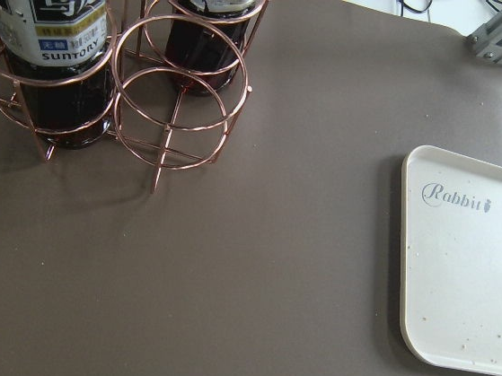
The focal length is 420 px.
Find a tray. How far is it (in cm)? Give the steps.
Location: (460, 220)
Opposite edges: (459, 155), (459, 369)
Size in the image = 369 - 155 = 214 px
Physical size ≈ 22.0 cm
Distance from the camera = focal length * physical size / size in the image = 420 * 22.0 / 214 = 43.2 cm
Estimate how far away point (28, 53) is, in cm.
23.9
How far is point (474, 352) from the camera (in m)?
0.393
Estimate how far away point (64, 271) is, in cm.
32.1
